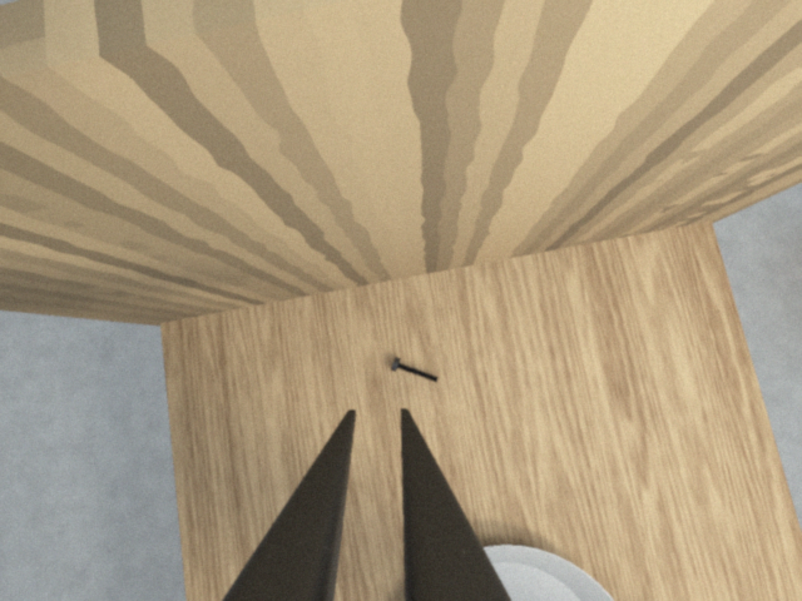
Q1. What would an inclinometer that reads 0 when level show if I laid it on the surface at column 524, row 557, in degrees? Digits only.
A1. 43

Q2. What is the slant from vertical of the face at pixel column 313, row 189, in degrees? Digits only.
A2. 0

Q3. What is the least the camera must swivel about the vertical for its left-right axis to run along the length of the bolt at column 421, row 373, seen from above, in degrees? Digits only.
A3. 20

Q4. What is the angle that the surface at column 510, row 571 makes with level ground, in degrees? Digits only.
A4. 0

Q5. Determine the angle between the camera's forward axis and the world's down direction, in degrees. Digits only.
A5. 8

